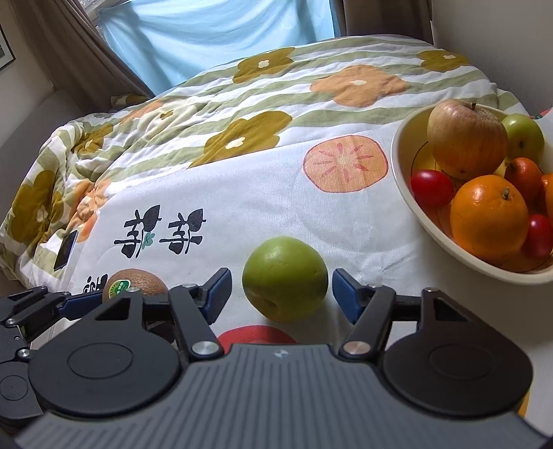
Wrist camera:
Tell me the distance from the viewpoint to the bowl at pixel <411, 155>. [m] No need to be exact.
Looking through the camera, the bowl at pixel <411, 155> is about 0.20 m away.

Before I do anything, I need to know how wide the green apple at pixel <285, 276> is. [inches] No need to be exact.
Side to side, the width of the green apple at pixel <285, 276> is about 2 in.

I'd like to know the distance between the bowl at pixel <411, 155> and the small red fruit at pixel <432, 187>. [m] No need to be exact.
A straight line from the bowl at pixel <411, 155> to the small red fruit at pixel <432, 187> would be 0.05 m long.

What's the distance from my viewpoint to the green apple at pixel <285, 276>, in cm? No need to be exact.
The green apple at pixel <285, 276> has a depth from the camera of 12 cm.

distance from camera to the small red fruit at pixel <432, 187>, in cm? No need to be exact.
Seen from the camera, the small red fruit at pixel <432, 187> lies at a depth of 17 cm.

